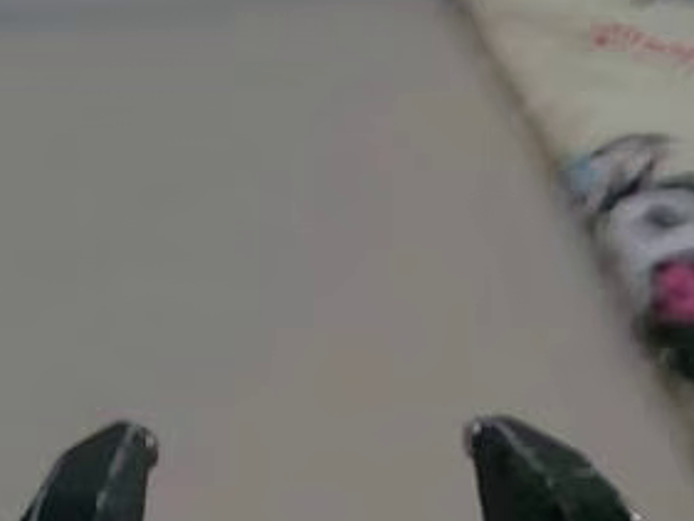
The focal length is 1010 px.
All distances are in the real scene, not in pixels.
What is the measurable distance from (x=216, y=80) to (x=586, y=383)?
1.389 feet

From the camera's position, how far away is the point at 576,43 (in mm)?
842

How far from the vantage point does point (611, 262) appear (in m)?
0.677

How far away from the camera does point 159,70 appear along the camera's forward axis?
34.42 inches

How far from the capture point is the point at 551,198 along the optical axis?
29.93 inches

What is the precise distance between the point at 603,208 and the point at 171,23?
1.482 feet

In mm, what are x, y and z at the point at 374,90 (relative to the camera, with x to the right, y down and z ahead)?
(21, -143, 866)

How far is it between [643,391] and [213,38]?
1.675 feet

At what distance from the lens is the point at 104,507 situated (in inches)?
3.39

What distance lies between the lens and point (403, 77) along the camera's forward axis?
880mm

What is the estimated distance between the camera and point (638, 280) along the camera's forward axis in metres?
0.636

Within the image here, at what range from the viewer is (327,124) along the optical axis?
2.704 ft

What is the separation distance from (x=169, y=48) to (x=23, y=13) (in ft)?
0.534

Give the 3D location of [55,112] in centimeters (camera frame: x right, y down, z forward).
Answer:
(-24.2, -12.3, 82.5)

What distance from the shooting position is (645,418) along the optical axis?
0.598 metres

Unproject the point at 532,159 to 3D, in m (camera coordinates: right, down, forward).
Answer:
(0.140, -0.077, 0.799)
